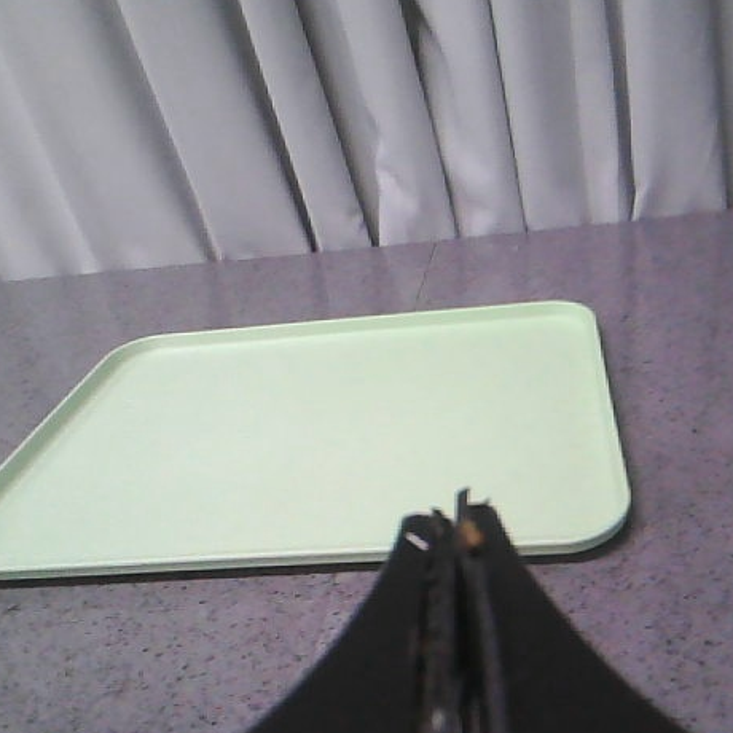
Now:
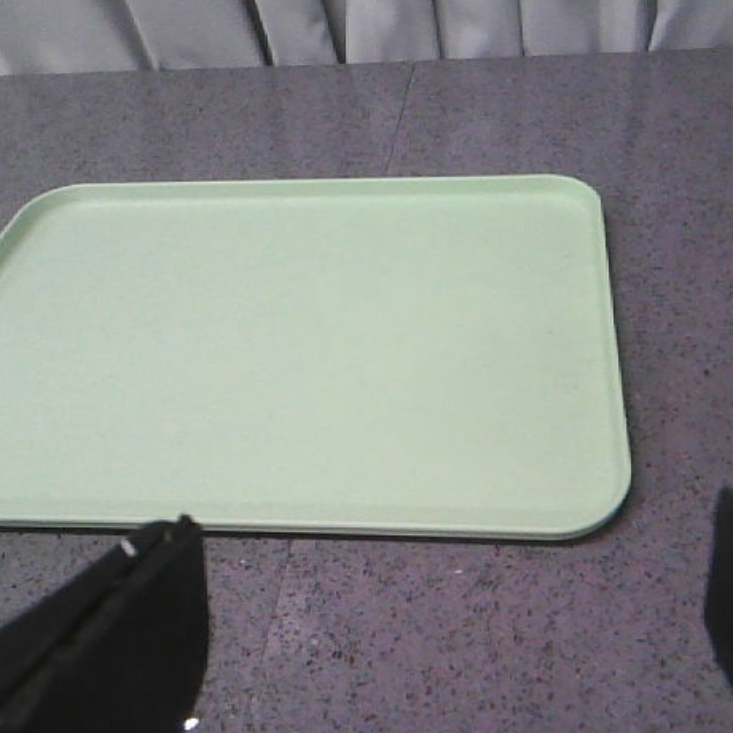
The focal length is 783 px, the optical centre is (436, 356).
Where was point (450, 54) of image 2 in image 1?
[465, 233]
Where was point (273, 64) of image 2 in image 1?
[318, 250]
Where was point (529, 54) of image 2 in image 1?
[532, 230]
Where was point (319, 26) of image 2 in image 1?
[356, 218]
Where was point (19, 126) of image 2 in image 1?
[106, 306]
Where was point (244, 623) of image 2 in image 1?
[295, 635]
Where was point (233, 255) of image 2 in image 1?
[284, 376]
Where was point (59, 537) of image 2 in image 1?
[134, 585]
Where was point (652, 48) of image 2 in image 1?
[635, 218]
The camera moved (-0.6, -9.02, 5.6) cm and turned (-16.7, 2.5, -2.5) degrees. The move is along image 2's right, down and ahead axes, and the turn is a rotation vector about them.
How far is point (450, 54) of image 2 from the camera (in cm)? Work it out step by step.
Match in image 1: (465, 233)
Lens distortion: small
With the camera's turn undone = (465, 233) rotated by (16.7, -2.5, 2.5) degrees = (443, -19)
Shift in y = -19 - 54 = -73 px
Pixels from centre = -19 - 356 = -375 px
Depth = (focal length * move down - pixels from centre * move ahead) / shift = (783 * (-9.02) - (-375) * 5.6) / (-73) = (-7062.66 - (-2100)) / (-73) = -4962.66 / (-73) = 68.0 cm
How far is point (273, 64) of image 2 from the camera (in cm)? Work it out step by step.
Match in image 1: (318, 250)
Lens distortion: small
With the camera's turn undone = (318, 250) rotated by (16.7, -2.5, 2.5) degrees = (281, -8)
Shift in y = -8 - 64 = -72 px
Pixels from centre = -8 - 356 = -364 px
Depth = (focal length * move down - pixels from centre * move ahead) / shift = (783 * (-9.02) - (-364) * 5.6) / (-72) = (-7062.66 - (-2038.4)) / (-72) = -5024.26 / (-72) = 69.8 cm
